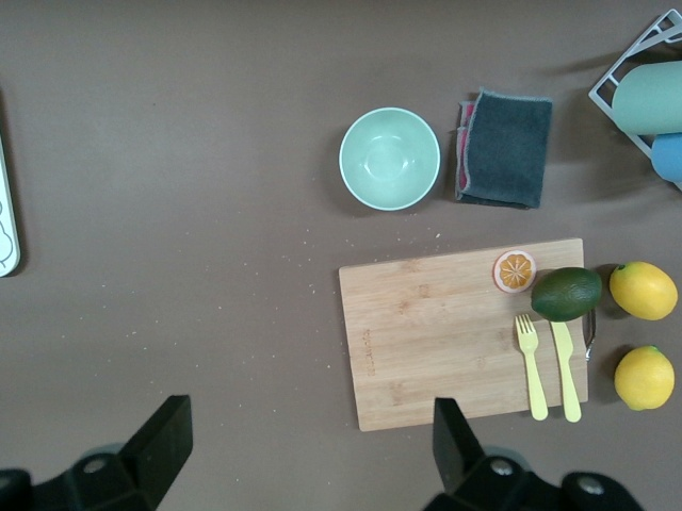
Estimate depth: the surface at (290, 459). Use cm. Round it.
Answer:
Approx. 61 centimeters.
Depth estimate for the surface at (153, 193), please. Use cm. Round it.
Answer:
Approx. 55 centimeters.
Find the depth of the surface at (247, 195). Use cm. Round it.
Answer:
Approx. 55 centimeters.
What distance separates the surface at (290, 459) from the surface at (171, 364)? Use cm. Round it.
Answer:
Approx. 22 centimeters.
